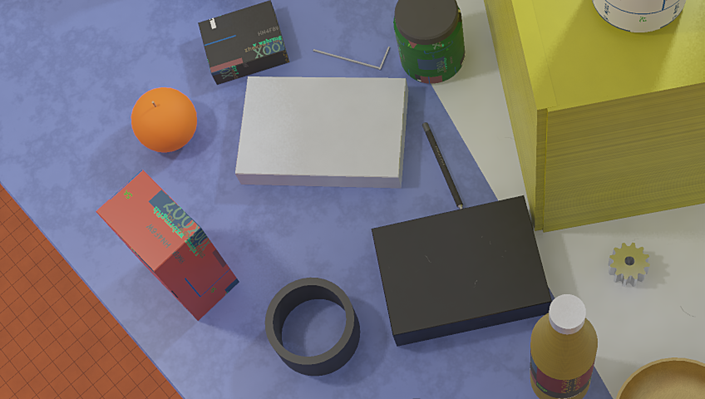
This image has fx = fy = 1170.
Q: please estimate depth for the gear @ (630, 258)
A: Close to 1.20 m.
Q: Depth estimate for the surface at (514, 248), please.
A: That's 1.20 m.
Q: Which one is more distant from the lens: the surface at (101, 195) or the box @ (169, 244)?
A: The surface at (101, 195), it's more distant.
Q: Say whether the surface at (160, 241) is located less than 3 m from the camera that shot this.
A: yes
